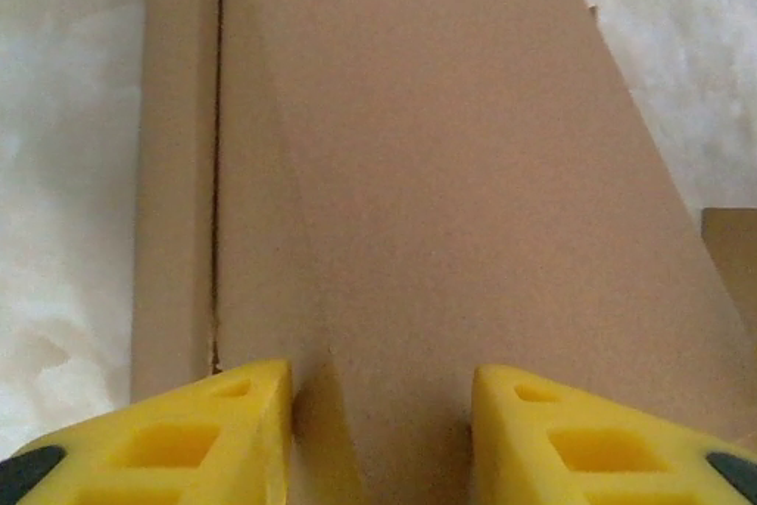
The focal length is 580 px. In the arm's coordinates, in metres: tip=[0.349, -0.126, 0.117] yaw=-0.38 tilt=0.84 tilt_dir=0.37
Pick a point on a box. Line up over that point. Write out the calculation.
Box: at (407, 186)
Where the gripper would land: (384, 391)
Gap right in the picture ≈ 0.019 m
Gap up in the picture ≈ 0.036 m
Picture right, in the arm's axes = (cos(yaw), sin(yaw)) = (cos(-0.38), sin(-0.38)) = (0.929, -0.371)
Picture up, in the arm's axes = (-sin(yaw), cos(yaw)) = (0.371, 0.929)
Move = gap right · picture right + gap up · picture up = 0.019 · (0.929, -0.371) + 0.036 · (0.371, 0.929) = (0.031, 0.026) m
Target = tip + move = (0.349, -0.126) + (0.031, 0.026) = (0.380, -0.100) m
Distance to move = √(0.031² + 0.026²) = 0.040 m
Lined up before the move (within 0.02 m)? 0.040 ≥ 0.02, so no
